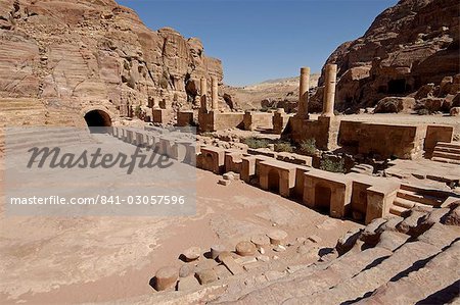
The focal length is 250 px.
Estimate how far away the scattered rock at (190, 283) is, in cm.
396.9
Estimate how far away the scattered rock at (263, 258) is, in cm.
480.9
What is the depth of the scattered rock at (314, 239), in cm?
550.4
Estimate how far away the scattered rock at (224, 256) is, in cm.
473.4
